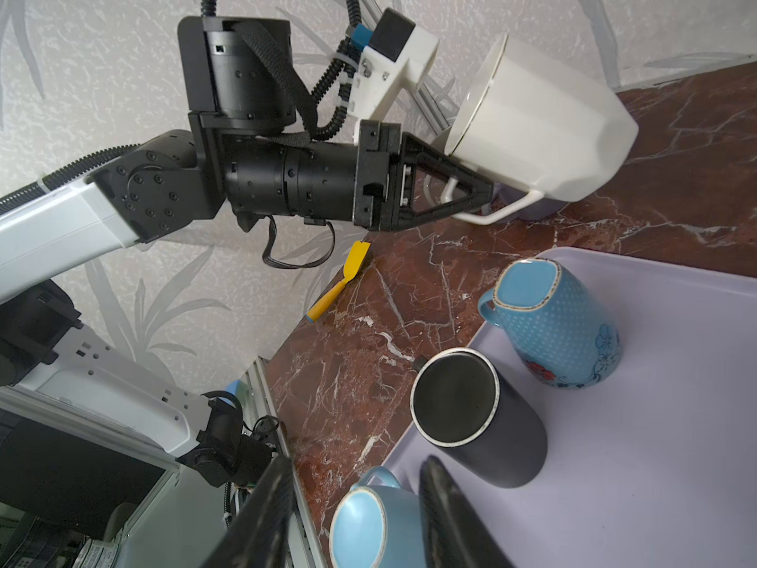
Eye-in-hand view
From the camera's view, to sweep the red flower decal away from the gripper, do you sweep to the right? yes
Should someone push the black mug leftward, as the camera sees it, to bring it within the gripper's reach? yes
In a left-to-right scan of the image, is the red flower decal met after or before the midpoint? after
